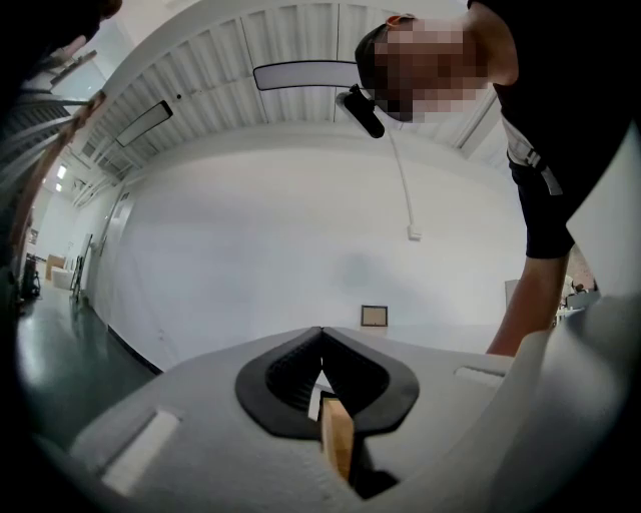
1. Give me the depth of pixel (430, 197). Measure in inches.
Depth: 41.2 in.
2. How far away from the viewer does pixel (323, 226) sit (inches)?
The depth is 38.7 in.
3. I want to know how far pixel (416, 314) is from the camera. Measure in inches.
31.9 in, roughly.
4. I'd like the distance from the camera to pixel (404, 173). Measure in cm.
That's 111.5 cm.
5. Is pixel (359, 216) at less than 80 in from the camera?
Yes.
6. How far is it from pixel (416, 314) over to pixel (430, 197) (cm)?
It comes to 92.8 cm.
